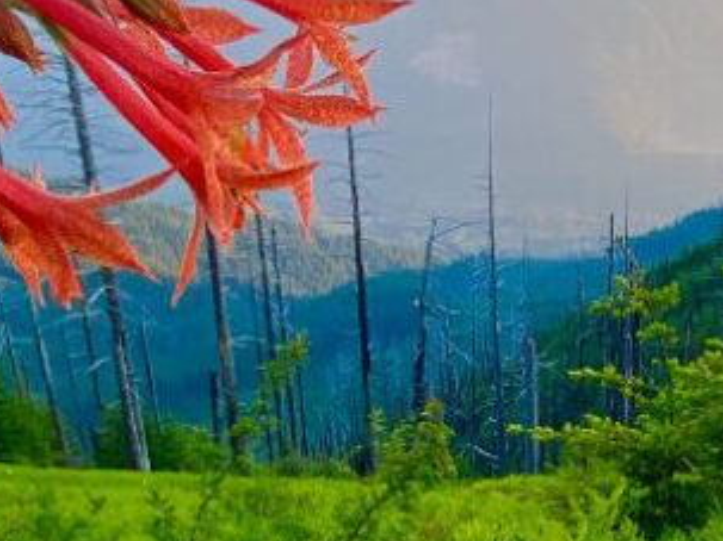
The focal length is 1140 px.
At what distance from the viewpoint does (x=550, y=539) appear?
4137 millimetres

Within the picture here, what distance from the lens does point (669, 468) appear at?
10.9m

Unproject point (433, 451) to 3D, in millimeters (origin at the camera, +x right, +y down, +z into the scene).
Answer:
(557, 1392, 8779)

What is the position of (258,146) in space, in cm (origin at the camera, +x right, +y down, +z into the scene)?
(-9, -11, 103)

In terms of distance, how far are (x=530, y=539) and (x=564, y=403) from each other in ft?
239

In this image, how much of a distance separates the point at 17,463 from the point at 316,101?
36.8 meters

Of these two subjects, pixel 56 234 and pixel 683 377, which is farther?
pixel 683 377

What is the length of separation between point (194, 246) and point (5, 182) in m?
0.16

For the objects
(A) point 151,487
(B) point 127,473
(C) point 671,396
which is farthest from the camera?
(B) point 127,473

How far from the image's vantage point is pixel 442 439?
8.70 metres

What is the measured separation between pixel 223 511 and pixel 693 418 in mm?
5294

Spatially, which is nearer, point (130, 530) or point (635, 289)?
point (635, 289)

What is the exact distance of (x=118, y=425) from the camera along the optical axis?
42.8 metres

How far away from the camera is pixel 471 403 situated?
202 ft

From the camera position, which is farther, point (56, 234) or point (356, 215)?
point (356, 215)

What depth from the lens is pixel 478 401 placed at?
62.0 meters

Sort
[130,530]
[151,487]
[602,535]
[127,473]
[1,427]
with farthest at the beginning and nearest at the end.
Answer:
1. [1,427]
2. [127,473]
3. [130,530]
4. [151,487]
5. [602,535]

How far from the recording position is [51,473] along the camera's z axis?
94.1 ft

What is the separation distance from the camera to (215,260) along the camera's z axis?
1379 inches

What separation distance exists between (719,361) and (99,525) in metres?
8.18

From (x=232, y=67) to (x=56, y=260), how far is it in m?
0.23

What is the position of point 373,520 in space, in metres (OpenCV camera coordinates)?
(0.09, 1.83, 8.40)

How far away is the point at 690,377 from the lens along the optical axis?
10.8 m
